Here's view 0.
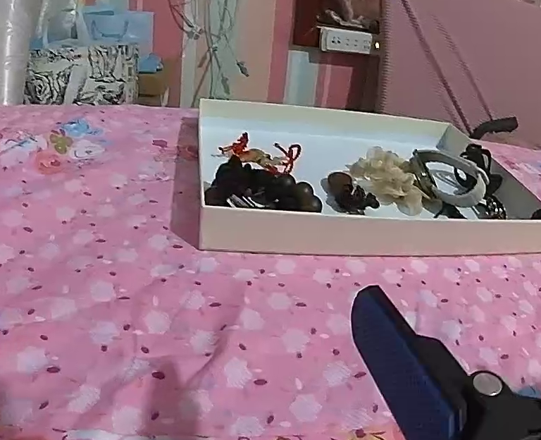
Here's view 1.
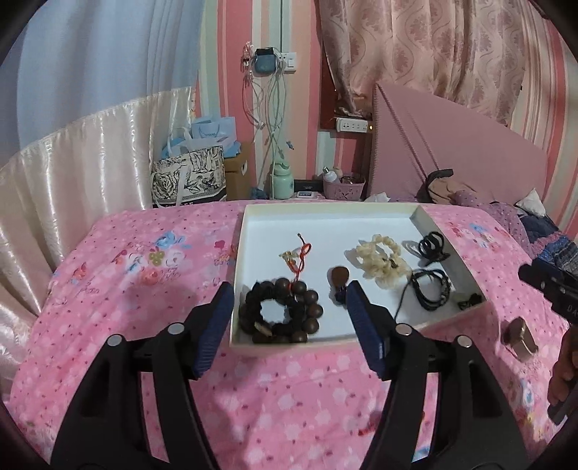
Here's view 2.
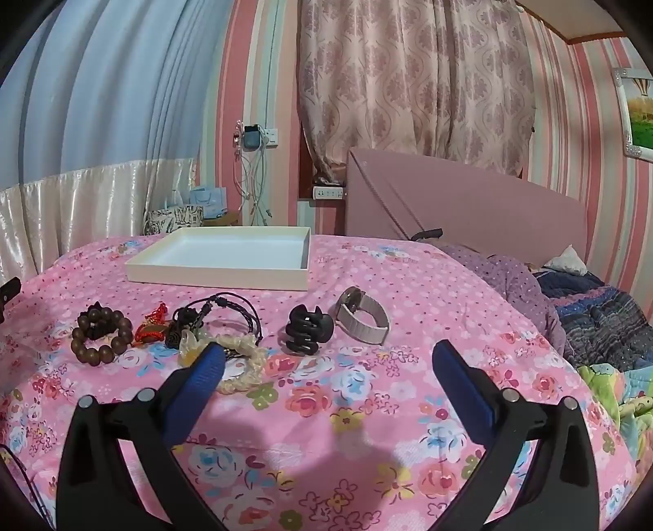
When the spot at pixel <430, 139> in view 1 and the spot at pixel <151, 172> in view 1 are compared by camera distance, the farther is the spot at pixel <430, 139> in view 1.
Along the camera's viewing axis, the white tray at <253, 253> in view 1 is 31.8 cm out.
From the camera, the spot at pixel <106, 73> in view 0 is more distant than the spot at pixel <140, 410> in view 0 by 52.5 cm.
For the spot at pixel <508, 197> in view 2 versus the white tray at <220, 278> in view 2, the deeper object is the spot at pixel <508, 197> in view 2.
